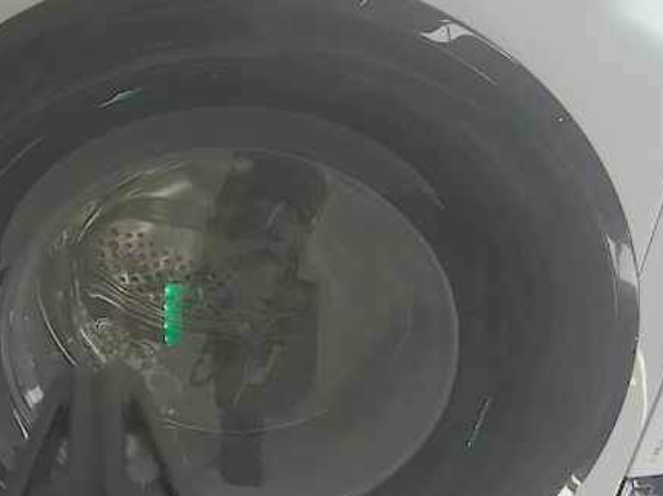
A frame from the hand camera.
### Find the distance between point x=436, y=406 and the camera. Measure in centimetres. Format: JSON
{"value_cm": 52.7}

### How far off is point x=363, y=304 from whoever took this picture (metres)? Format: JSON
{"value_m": 0.519}

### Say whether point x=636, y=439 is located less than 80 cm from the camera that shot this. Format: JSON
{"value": true}

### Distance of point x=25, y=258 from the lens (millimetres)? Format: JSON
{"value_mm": 449}

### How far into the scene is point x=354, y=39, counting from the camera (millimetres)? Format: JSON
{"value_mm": 377}

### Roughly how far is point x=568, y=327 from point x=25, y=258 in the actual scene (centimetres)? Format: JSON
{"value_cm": 31.6}

